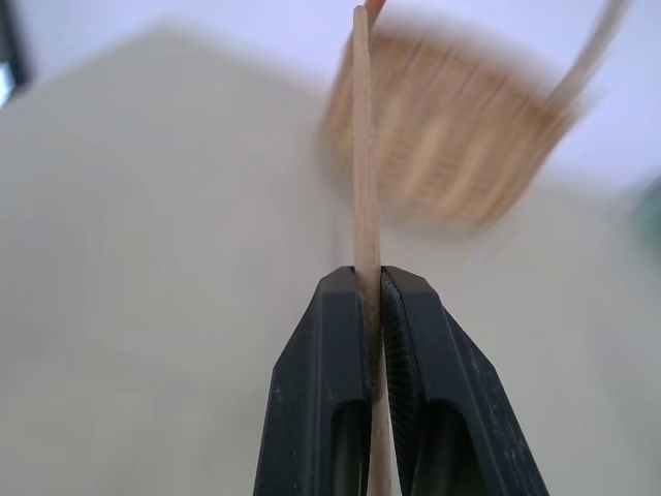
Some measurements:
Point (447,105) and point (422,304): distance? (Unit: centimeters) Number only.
27.0
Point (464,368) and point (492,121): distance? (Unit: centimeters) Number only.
28.9
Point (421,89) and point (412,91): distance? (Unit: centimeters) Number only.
0.7
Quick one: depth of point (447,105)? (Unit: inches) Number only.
12.1
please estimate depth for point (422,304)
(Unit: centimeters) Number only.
7.4
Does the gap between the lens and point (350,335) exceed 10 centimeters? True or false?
false
